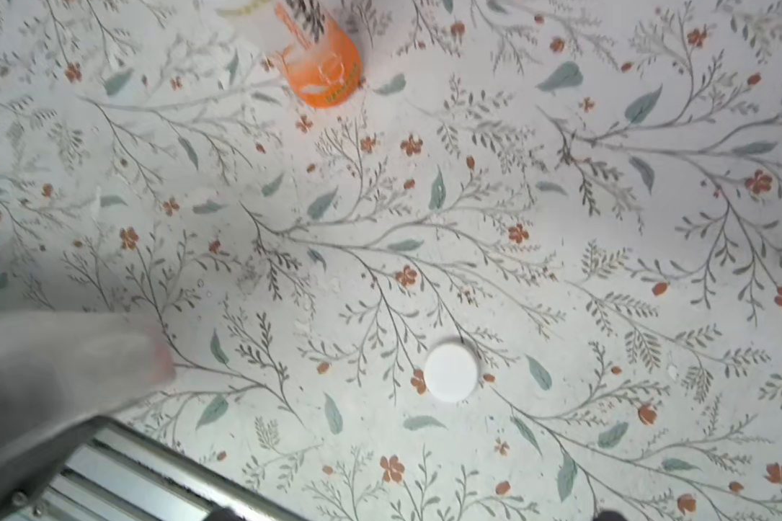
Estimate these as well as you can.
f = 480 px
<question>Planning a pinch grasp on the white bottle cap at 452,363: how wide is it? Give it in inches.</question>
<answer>Roughly 1.6 in.</answer>
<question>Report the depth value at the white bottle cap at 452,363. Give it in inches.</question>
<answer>Roughly 13.8 in.</answer>
